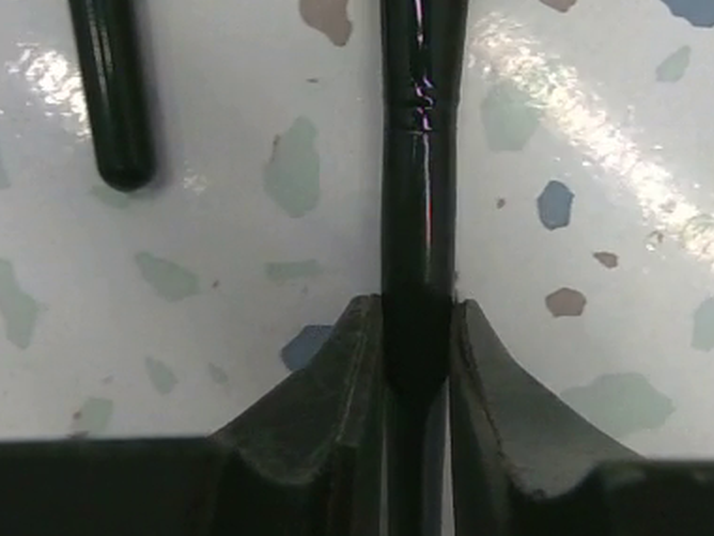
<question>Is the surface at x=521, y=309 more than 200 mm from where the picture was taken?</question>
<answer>no</answer>
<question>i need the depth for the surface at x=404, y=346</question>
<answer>140 mm</answer>
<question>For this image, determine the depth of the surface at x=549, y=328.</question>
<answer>153 mm</answer>
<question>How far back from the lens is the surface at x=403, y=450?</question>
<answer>145 mm</answer>
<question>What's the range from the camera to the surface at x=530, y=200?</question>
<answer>148 mm</answer>
